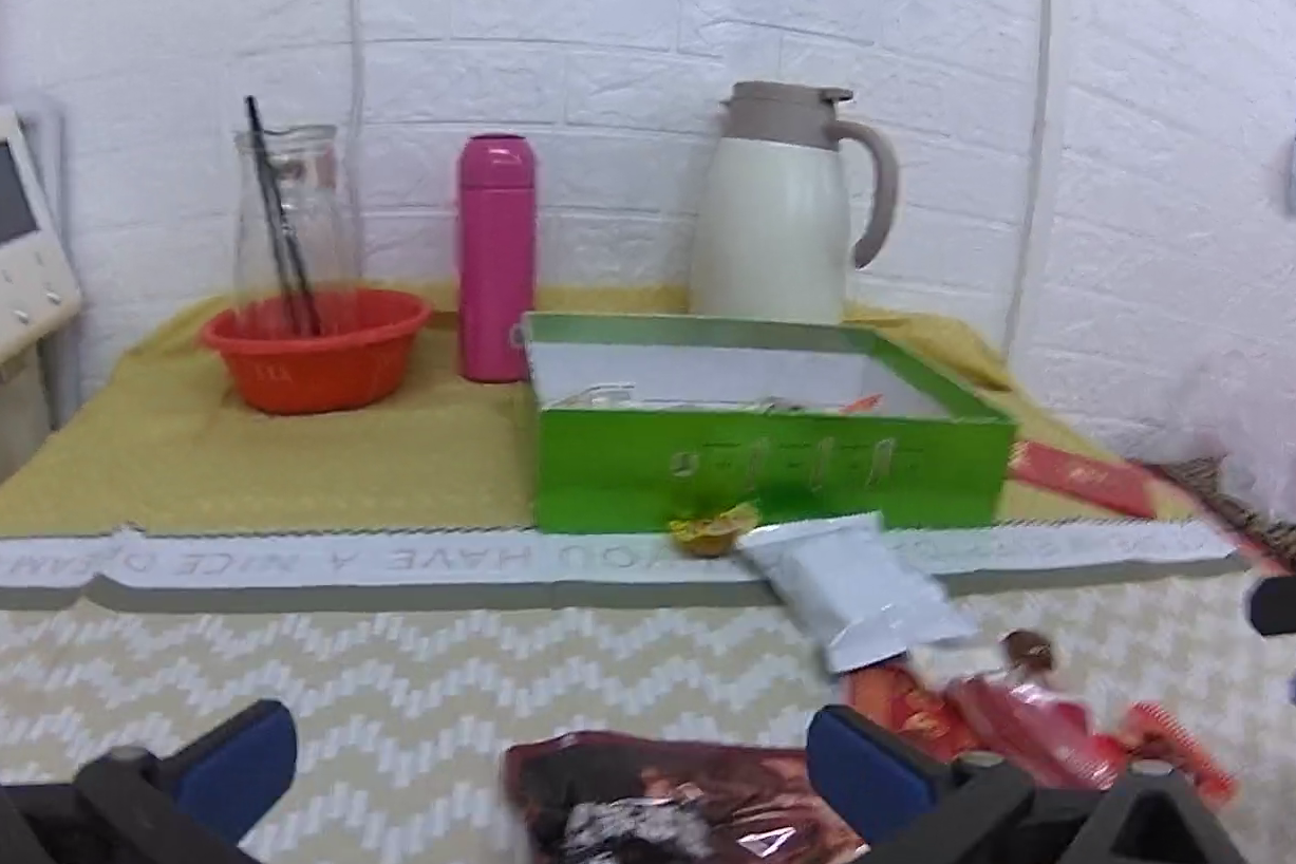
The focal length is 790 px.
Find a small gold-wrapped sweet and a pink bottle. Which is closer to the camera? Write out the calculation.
Small gold-wrapped sweet: pixel (709, 527), depth ~ 37.9 cm
Pink bottle: pixel (496, 261), depth ~ 57.6 cm
Compare the depths: 37.9 < 57.6
Answer: small gold-wrapped sweet
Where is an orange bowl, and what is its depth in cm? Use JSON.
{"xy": [314, 350], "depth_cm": 49.3}
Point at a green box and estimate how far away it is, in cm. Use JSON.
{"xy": [766, 461], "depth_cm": 38.7}
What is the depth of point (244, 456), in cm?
47.4
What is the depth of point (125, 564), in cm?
35.3
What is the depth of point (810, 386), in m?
0.585
